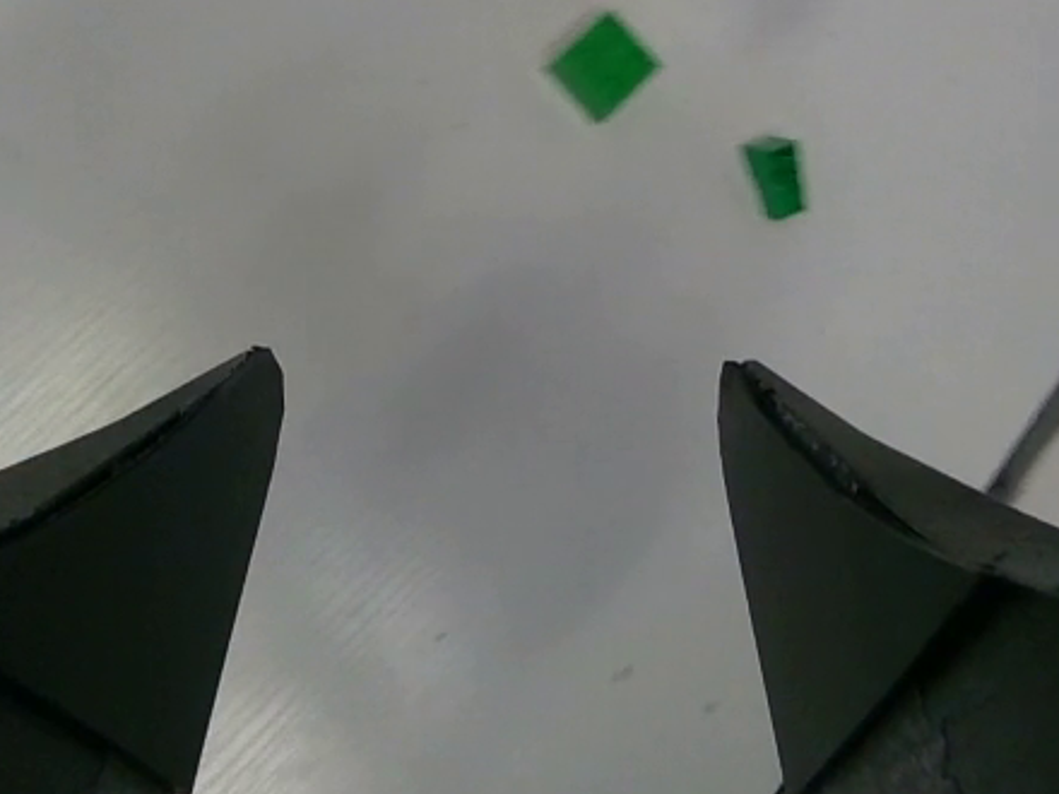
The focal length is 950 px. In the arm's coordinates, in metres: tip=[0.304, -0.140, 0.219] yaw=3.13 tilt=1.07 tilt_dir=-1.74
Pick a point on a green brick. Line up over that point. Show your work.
Green brick: pixel (602, 63)
Going straight down, the gripper lands at: (363, 398)
Offset right in the picture ≈ 0.087 m
Offset up in the picture ≈ 0.134 m
Picture right, in the arm's axes = (cos(yaw), sin(yaw)) = (cos(3.13), sin(3.13)) = (-1.000, 0.012)
Picture up, in the arm's axes = (-sin(yaw), cos(yaw)) = (-0.012, -1.000)
Move = offset right × picture right + offset up × picture up = 0.087 × (-1.000, 0.012) + 0.134 × (-0.012, -1.000) = (-0.089, -0.133) m
Goal = tip + move = (0.304, -0.140) + (-0.089, -0.133) = (0.215, -0.273) m
Distance to move = √((-0.089)² + (-0.133)²) = 0.160 m
Already lined up (within 0.02 m)? 0.160 ≥ 0.02, so no
